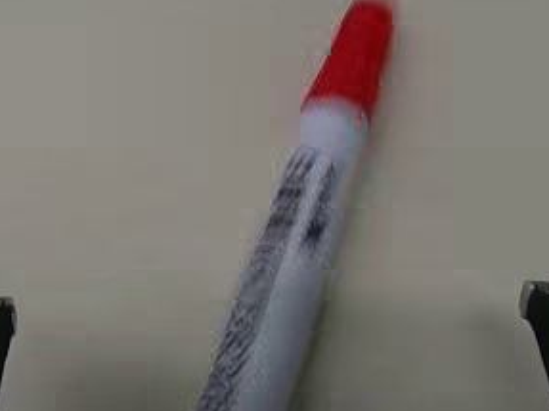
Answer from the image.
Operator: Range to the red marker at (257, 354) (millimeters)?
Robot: 114
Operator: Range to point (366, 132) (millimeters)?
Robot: 145
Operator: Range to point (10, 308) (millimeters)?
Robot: 96
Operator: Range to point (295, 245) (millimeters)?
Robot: 124
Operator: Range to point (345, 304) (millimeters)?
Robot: 135
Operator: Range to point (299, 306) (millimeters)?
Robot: 120
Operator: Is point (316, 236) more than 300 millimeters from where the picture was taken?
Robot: Nope.
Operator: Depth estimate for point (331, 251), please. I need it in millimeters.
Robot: 129
